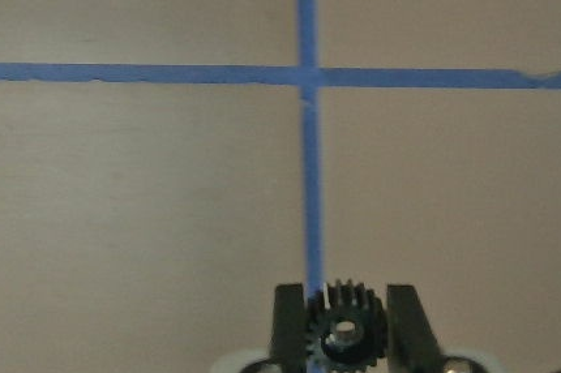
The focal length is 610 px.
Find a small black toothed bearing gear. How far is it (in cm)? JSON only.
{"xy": [347, 322], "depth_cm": 14.1}
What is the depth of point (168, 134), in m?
0.334
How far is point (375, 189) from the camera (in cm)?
32.9
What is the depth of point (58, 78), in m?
0.332
